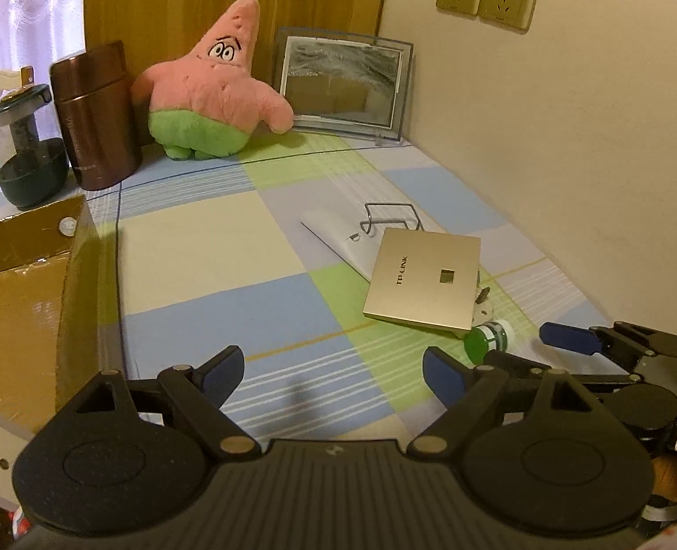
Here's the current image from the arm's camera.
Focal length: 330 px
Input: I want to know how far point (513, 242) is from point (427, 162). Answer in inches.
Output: 7.7 in
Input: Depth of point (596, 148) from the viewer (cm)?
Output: 26.3 cm
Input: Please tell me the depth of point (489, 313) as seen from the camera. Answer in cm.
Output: 26.0 cm
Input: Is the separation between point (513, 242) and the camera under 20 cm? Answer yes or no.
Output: no
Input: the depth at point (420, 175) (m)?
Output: 0.450 m
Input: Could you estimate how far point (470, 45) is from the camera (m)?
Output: 0.354 m
